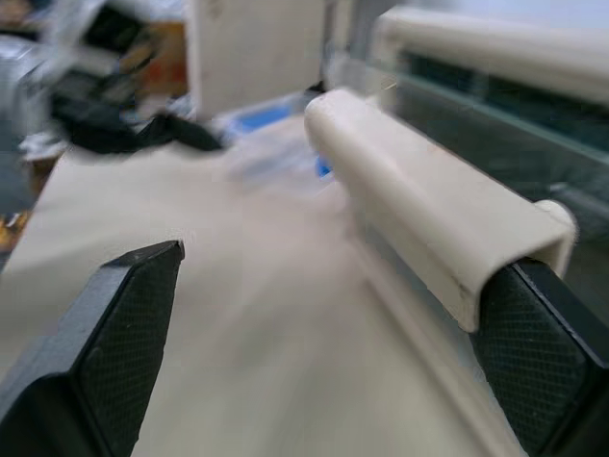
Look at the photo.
**Question:** I want the one farther from the camera, pixel (x=32, y=56) or the handle located at (x=420, y=214).
**Answer:** Pixel (x=32, y=56) sits farther back.

**Question:** How much extra depth does pixel (x=442, y=217) have over pixel (x=122, y=291)? [m]
**Answer:** by 0.023 metres

**Question:** How far from the camera would you say pixel (x=547, y=273) is? [m]
**Answer:** I'd estimate 0.072 metres.

**Question:** what is distance of pixel (x=602, y=94) to the camera
[m]
**Answer:** It's roughly 0.130 metres from the lens.

**Question:** Can you tell me which is farther away, pixel (x=111, y=354) or pixel (x=206, y=139)?
**Answer:** pixel (x=206, y=139)

